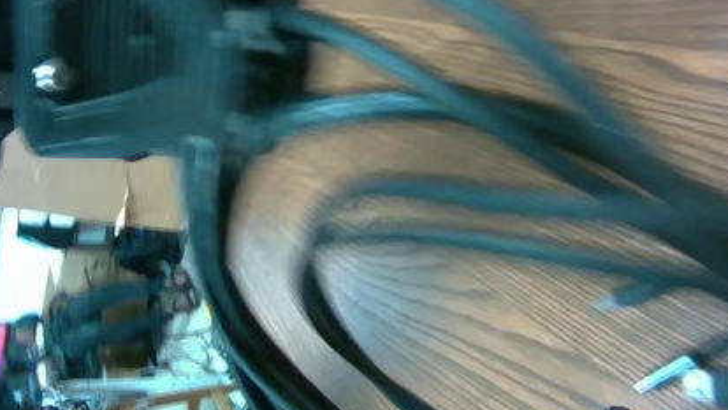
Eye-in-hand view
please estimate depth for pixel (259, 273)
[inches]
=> Pixel (259, 273) sits about 26.6 inches away.
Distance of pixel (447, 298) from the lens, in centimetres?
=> Maybe 39.9 centimetres.
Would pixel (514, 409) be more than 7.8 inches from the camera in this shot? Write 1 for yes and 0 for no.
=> 1
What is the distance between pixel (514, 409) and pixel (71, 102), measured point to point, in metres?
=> Roughly 0.301 metres.
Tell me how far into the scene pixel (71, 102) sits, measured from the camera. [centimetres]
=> Depth: 12.0 centimetres.
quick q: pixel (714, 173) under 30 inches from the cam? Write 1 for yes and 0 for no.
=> 1
